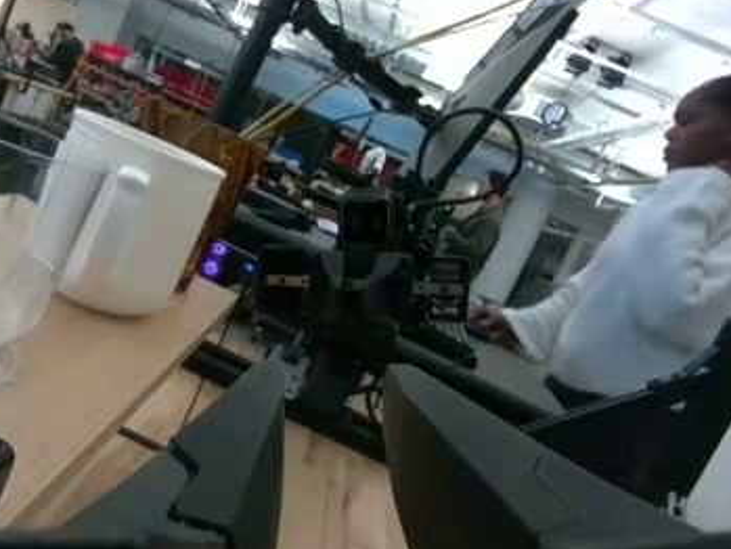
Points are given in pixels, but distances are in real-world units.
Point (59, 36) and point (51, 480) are 4.68 m apart.
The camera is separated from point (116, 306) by 0.36 m.
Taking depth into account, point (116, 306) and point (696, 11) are 4.74 m apart.
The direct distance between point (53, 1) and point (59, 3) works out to 0.04 m.
